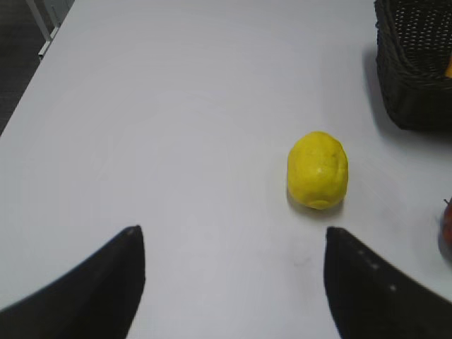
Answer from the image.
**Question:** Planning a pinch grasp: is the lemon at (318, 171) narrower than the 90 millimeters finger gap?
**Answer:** yes

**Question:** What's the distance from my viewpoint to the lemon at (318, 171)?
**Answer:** 33.8 centimeters

